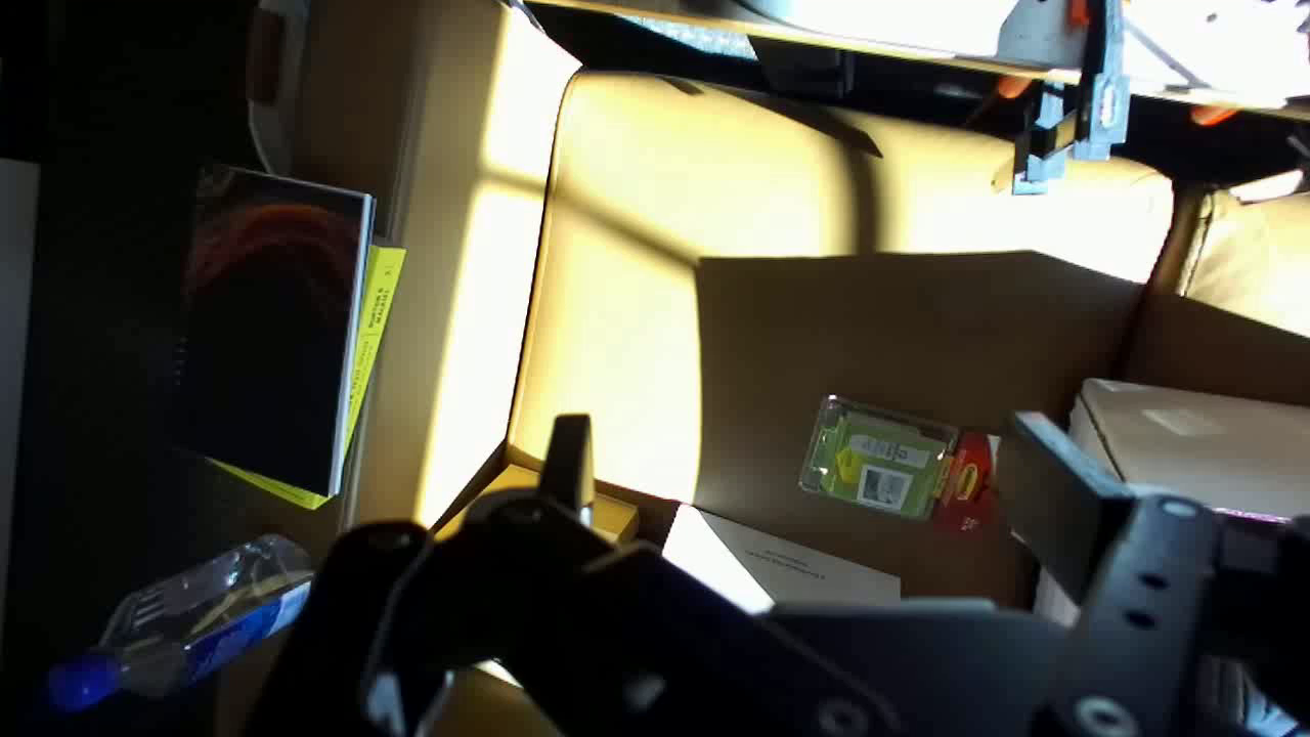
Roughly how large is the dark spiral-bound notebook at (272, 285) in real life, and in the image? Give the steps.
Actual span ≈ 21.9 cm
Edges: (251, 471), (285, 179)
Span in the image = √((285 - 251)² + (471 - 179)²) = 294 px
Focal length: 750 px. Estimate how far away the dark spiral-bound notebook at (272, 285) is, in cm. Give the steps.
Depth = focal length · actual span / span in the image = 750 · 21.9 / 294 = 55.9 cm
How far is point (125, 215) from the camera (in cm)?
149.4
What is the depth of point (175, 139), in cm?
143.1
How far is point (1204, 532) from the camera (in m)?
0.11
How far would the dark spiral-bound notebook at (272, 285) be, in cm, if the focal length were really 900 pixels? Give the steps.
Depth = focal length · actual span / span in the image = 900 · 21.9 / 294 = 67.0 cm
